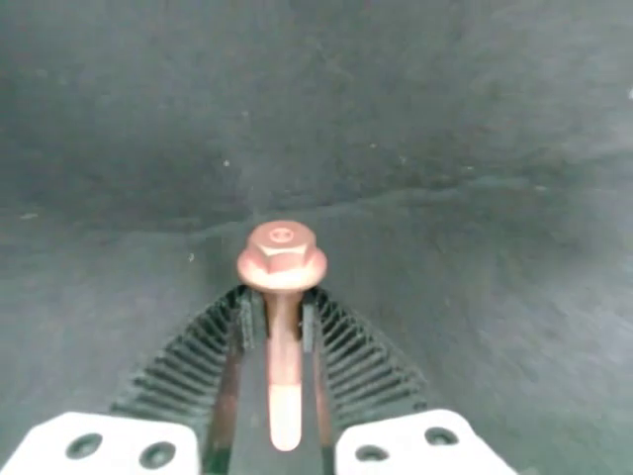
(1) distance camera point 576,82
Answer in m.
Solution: Close to 0.144 m.
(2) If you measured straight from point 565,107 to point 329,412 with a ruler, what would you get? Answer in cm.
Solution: About 12.5 cm apart.
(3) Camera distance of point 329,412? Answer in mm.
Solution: The depth is 86 mm.
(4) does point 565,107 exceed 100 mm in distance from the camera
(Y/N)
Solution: Y
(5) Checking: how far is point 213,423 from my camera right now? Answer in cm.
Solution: It's about 8.5 cm away.
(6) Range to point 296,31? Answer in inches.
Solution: It's roughly 5.6 in from the lens.
